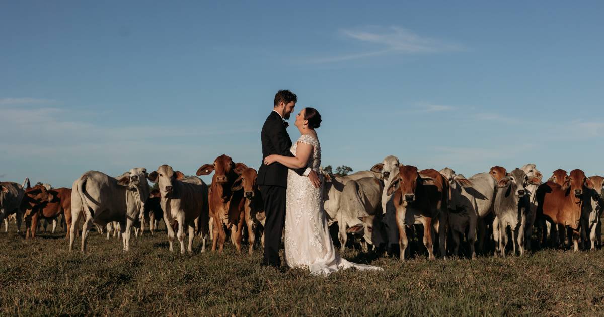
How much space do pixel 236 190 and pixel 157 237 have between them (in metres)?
5.89

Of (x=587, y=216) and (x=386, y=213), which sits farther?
(x=587, y=216)

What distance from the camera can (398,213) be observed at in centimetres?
1123

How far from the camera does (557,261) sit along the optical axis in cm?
979

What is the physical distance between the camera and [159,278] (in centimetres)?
754

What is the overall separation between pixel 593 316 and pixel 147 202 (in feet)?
47.9

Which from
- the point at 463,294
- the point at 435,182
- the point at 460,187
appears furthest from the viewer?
the point at 460,187

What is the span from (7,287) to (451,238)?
973 centimetres

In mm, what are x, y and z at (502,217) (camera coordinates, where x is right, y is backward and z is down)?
(4713, -13398, 1378)

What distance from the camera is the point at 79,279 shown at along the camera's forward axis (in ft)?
24.2

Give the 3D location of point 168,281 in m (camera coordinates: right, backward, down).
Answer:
(-1.72, -7.38, 1.59)

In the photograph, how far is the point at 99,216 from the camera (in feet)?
45.9

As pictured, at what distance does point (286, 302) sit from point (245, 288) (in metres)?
0.91

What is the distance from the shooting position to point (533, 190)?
593 inches

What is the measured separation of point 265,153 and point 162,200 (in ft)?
18.9

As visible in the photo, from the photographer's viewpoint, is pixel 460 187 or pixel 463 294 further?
pixel 460 187

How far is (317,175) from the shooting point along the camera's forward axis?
8.49m

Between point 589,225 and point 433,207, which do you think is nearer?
point 433,207

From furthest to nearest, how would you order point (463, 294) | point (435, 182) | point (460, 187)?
point (460, 187) > point (435, 182) > point (463, 294)

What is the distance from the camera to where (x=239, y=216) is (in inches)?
518

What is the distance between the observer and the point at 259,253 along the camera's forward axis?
11.5 metres

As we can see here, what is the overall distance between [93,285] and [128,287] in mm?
426

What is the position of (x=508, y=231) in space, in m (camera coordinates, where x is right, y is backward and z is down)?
(5.78, -15.96, 2.05)
